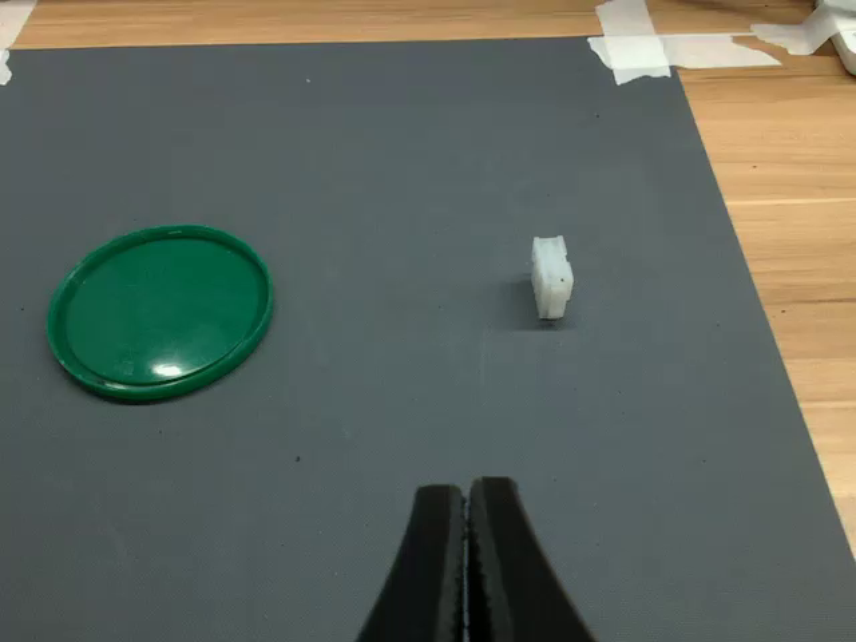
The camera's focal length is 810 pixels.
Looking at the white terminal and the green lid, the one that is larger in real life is the green lid.
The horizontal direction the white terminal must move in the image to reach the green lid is left.
